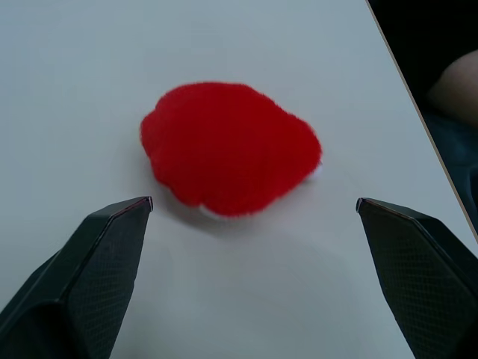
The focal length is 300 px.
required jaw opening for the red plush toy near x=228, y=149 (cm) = 7.6
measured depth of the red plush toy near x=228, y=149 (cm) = 12.4
